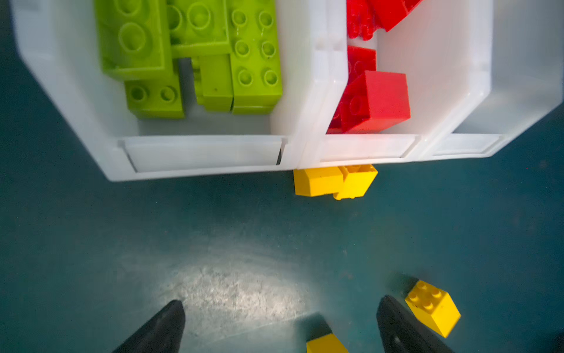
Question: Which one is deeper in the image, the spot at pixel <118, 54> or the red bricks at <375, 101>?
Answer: the red bricks at <375, 101>

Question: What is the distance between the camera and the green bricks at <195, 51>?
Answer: 0.115 meters

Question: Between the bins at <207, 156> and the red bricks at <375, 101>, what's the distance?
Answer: 0.121 meters

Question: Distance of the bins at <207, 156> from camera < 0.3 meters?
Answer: yes

